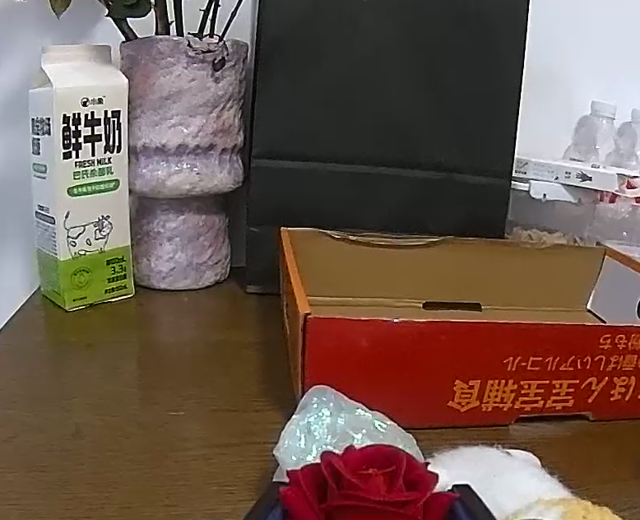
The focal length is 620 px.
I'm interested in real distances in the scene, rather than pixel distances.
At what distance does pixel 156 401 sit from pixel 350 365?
0.132 metres

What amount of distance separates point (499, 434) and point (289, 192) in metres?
0.318

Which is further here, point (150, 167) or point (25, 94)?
point (25, 94)

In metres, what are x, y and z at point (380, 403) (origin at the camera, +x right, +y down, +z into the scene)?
(0.034, 0.082, 0.342)

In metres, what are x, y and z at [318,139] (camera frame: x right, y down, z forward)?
(-0.002, -0.114, 0.573)

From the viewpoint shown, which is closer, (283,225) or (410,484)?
(410,484)

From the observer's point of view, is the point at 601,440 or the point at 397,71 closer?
the point at 601,440

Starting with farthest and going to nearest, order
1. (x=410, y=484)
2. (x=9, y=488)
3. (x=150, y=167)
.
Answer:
(x=150, y=167), (x=9, y=488), (x=410, y=484)

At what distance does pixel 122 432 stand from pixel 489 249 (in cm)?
37.5

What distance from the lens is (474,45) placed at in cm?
55.6

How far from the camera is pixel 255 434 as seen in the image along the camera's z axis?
34.1cm

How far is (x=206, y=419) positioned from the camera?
1.168ft

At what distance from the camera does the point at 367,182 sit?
1.917 feet

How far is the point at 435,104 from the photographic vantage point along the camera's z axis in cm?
57.1

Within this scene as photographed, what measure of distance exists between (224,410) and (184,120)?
0.282 metres

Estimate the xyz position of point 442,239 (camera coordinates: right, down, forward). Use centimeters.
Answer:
(11.2, -2.0, 55.8)

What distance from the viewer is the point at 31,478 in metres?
0.283

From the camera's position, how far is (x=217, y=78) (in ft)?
1.778

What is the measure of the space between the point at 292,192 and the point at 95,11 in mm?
316

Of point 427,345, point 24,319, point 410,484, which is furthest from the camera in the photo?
point 24,319

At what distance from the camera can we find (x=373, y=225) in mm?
596

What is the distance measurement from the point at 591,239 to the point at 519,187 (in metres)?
0.147

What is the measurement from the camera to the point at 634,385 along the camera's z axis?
0.360 meters
